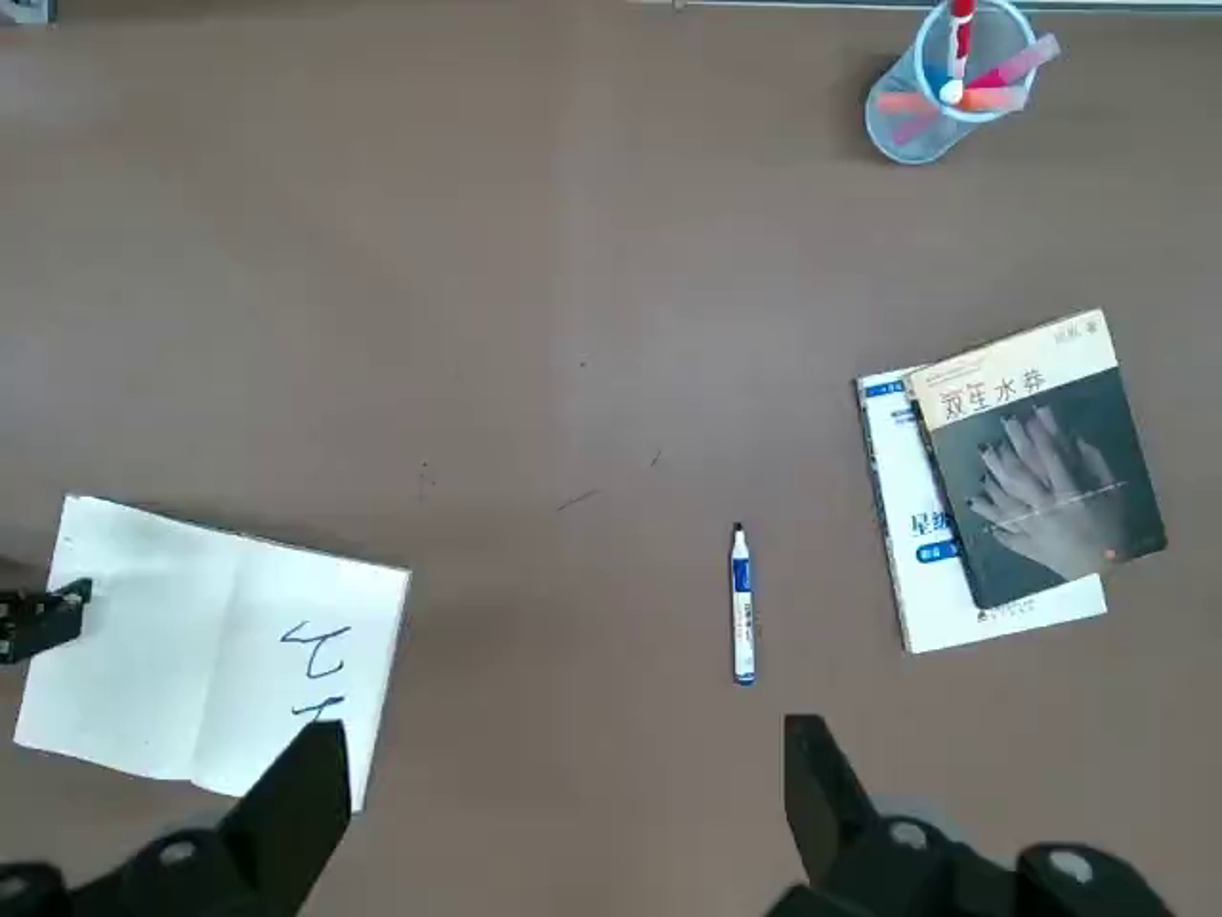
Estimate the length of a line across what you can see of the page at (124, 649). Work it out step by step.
Real size ≈ 21.2 cm
Edges: (98, 763), (155, 517)
Apparent size = √((155 - 98)² + (763 - 517)²) = 253 px
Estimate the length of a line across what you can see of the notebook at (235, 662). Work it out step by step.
Real size ≈ 25.3 cm
Edges: (85, 630), (383, 695)
Apparent size = √((383 - 85)² + (695 - 630)²) = 305 px
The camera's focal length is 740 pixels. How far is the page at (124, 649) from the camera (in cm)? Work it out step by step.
Distance = focal length × real size / apparent size = 740 × 21.2 / 253 = 62.0 cm
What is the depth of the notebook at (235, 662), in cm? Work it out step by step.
Distance = focal length × real size / apparent size = 740 × 25.3 / 305 = 61.4 cm
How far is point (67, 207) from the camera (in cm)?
60.4
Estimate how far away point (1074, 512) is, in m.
0.609
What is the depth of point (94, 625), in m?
0.610
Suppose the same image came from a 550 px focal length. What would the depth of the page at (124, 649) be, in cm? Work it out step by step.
Distance = focal length × real size / apparent size = 550 × 21.2 / 253 = 46.1 cm
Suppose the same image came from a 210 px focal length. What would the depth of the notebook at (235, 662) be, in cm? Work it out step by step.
Distance = focal length × real size / apparent size = 210 × 25.3 / 305 = 17.4 cm
